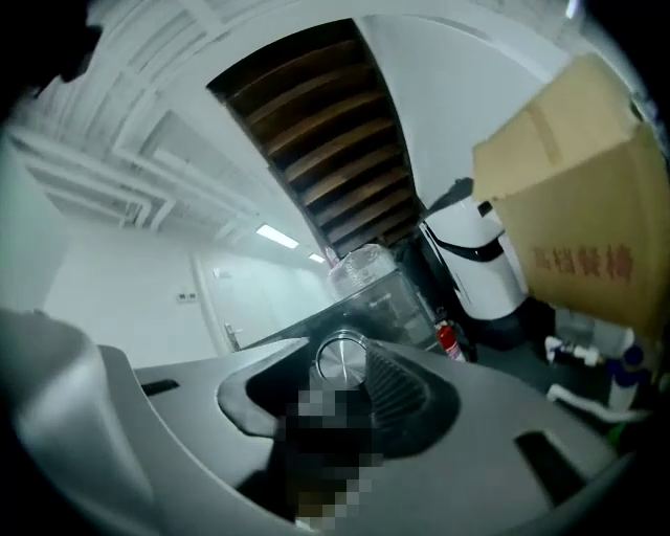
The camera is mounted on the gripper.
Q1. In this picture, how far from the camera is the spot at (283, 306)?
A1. Roughly 263.5 cm

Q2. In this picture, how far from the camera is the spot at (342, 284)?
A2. Roughly 109.9 cm

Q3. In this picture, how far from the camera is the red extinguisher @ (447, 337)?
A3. Roughly 78.0 cm

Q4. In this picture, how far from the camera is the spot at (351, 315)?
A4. Roughly 17.7 cm

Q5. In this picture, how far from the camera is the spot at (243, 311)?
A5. Roughly 175.9 cm

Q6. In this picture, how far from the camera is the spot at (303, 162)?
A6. Roughly 122.4 cm

